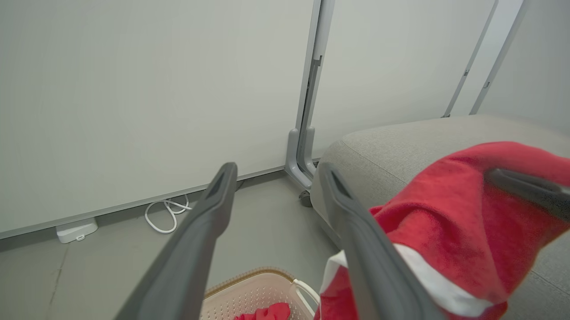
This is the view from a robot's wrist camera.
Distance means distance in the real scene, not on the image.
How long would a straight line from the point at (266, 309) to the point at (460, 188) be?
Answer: Approx. 44.4 cm
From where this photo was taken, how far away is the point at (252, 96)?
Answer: Approx. 68.5 cm
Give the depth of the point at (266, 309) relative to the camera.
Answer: Approx. 42.6 cm
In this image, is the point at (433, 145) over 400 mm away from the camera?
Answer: Yes
